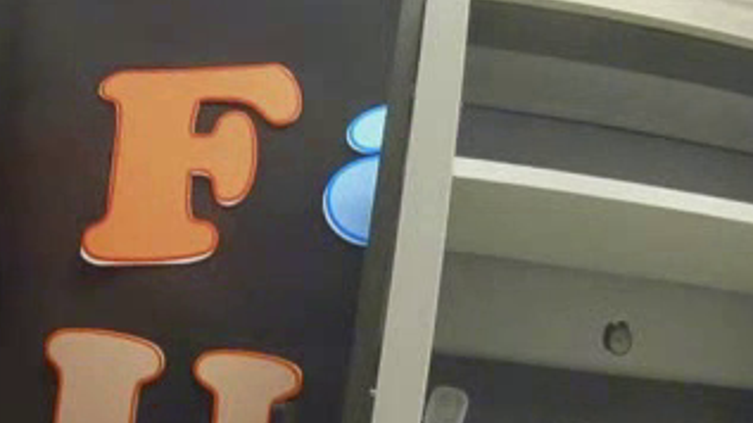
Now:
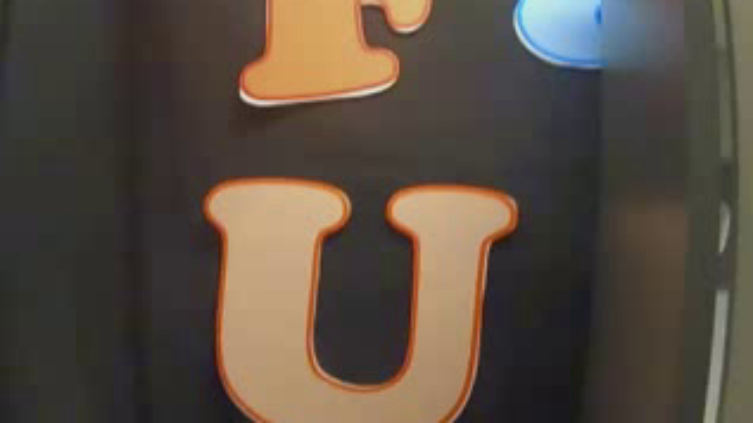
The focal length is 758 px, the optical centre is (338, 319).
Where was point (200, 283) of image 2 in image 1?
[39, 412]
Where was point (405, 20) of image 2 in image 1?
[228, 193]
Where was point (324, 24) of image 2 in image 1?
[159, 192]
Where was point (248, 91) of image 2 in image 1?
[88, 250]
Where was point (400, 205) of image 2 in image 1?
[205, 364]
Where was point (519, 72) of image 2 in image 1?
[319, 248]
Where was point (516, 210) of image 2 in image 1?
[300, 377]
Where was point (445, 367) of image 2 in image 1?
out of view
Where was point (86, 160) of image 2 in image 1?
out of view
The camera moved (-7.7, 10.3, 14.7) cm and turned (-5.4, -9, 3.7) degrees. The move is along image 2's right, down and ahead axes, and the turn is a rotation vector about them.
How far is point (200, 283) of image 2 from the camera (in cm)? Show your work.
Match in image 1: (39, 412)
Lens distortion: too large to triangulate
Depth ≈ 79.3 cm
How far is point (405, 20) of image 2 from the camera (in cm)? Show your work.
Match in image 1: (228, 193)
Lens distortion: too large to triangulate
Depth ≈ 75.6 cm
